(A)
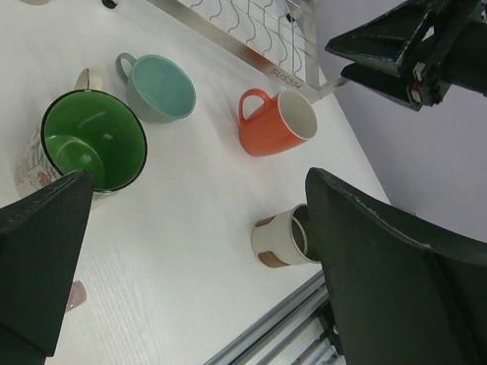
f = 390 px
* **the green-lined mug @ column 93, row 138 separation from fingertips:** 30.8cm
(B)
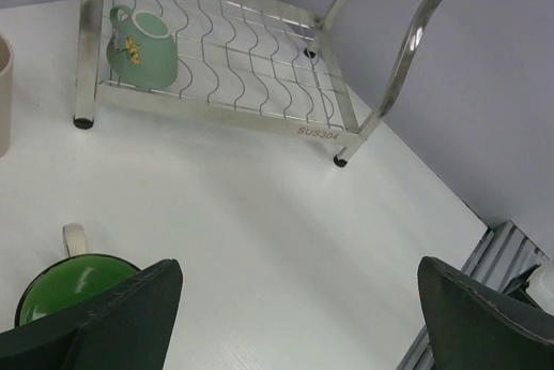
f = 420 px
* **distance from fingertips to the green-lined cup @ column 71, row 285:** 28.8cm
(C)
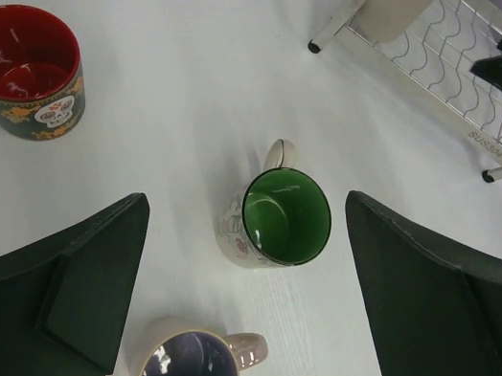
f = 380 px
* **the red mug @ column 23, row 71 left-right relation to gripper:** left
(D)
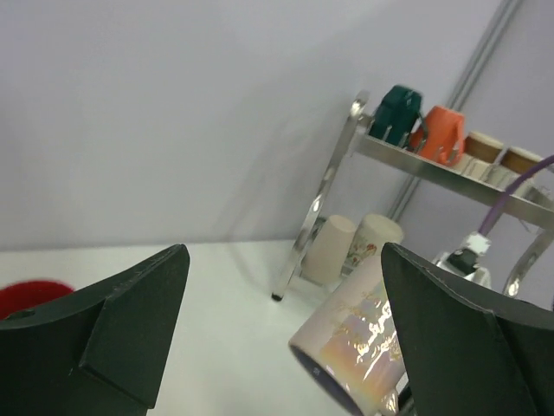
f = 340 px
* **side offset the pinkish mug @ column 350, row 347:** right: 5.1cm
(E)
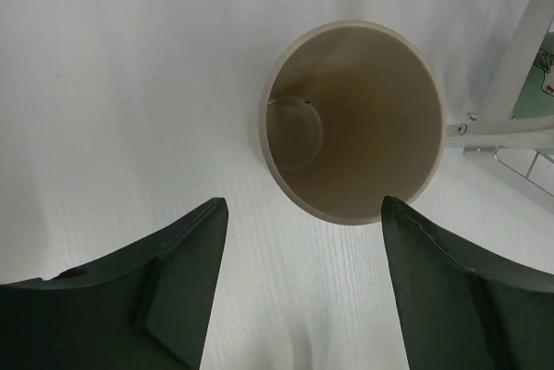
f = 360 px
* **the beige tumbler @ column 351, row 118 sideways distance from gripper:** right: 3.2cm
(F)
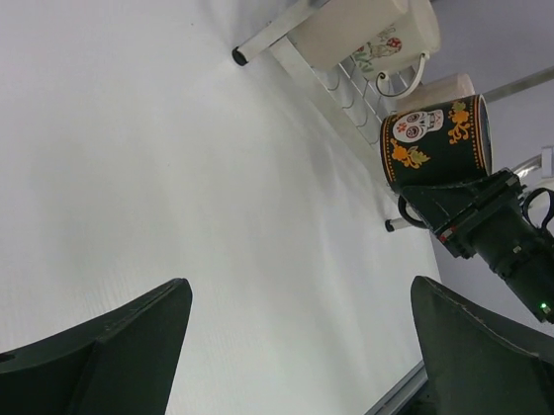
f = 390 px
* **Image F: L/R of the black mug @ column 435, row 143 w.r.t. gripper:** right
